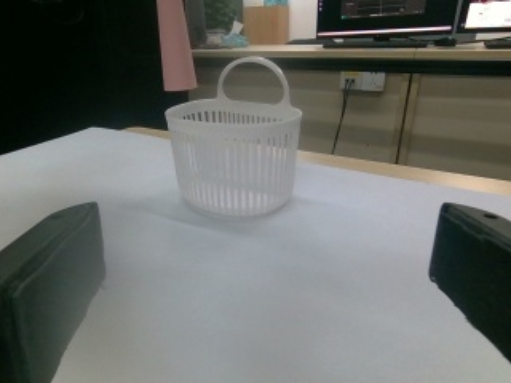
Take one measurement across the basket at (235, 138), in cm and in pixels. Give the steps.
Physical size ≈ 12.4 cm
Edge pixels: (173, 149), (299, 128)
Size in the image = √((299 - 173)² + (149 - 128)²) = 128 px
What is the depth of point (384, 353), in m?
0.196
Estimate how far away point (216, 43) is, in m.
2.039
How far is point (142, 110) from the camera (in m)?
1.423
